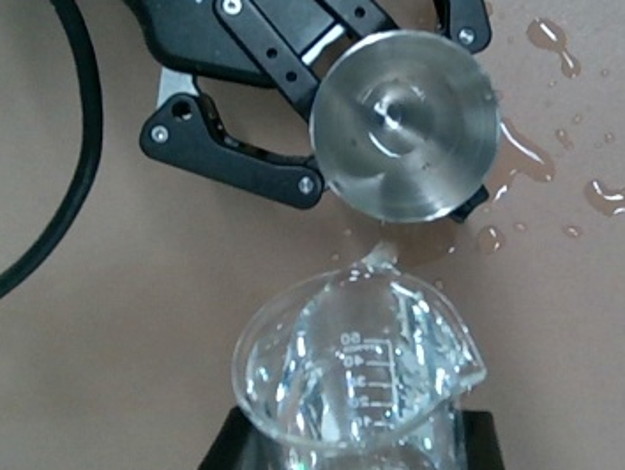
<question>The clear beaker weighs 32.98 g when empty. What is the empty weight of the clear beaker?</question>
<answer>32.98 g</answer>
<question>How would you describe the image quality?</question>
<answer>Slightly soft and grainy</answer>
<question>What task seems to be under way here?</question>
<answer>Liquid seems to be being poured or transferred between a metal container and a glass beaker.</answer>
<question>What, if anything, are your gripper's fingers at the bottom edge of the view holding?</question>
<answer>They appear to be holding a clear glass beaker with a spout.</answer>
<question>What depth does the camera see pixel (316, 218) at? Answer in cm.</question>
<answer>31</answer>
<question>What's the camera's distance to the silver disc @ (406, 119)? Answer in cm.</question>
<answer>13</answer>
